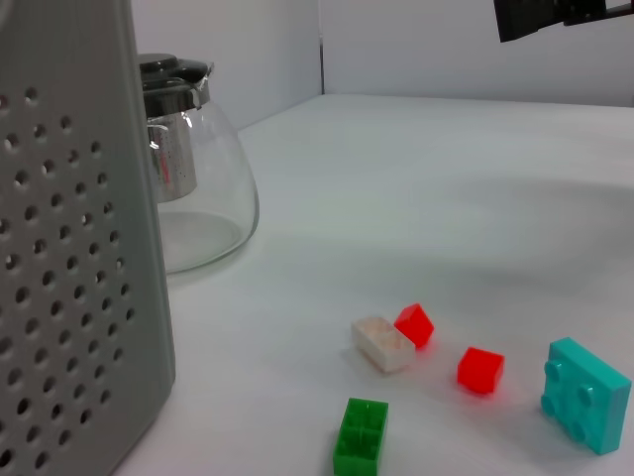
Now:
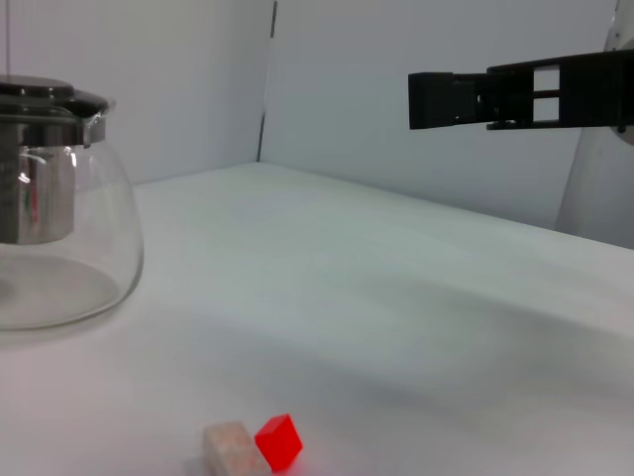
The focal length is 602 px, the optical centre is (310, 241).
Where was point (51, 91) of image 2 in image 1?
[159, 65]
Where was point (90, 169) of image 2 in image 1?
[203, 128]
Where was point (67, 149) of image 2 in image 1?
[183, 114]
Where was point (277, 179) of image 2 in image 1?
[347, 107]
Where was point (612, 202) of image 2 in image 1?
out of view
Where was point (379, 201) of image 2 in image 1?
[451, 108]
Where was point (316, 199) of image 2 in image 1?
[389, 119]
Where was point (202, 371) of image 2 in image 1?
[332, 283]
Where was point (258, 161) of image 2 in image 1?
[323, 93]
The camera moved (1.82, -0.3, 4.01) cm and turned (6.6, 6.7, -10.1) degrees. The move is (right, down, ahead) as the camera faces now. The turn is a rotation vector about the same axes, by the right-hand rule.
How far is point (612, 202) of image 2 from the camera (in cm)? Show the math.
Match in image 1: out of view, so can't triangulate
Depth by eye: about 71.5 cm
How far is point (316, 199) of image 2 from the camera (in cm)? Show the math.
Match in image 1: (389, 119)
Lens distortion: small
Corrected for the turn = (389, 119) rotated by (-6.6, -6.7, 10.1) degrees = (331, 200)
Parallax in x = 331 - 316 = 15 px
Pixels from centre = 331 - 310 = 21 px
Depth = (focal length * move right - pixels from centre * move ahead) / parallax = (602 * 1.82 - 21 * 4.01) / 15 = (1095.64 - 84.21) / 15 = 1011.43 / 15 = 67.4 cm
